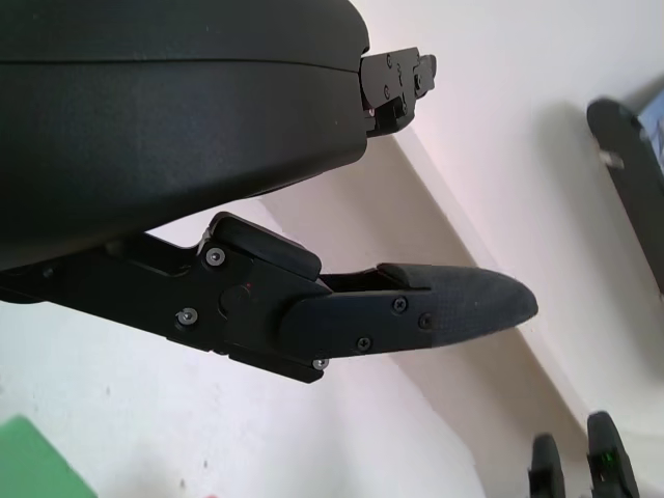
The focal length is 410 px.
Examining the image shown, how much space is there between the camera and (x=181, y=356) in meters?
0.27

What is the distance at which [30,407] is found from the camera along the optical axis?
187 millimetres

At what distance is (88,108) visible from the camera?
0.05 metres
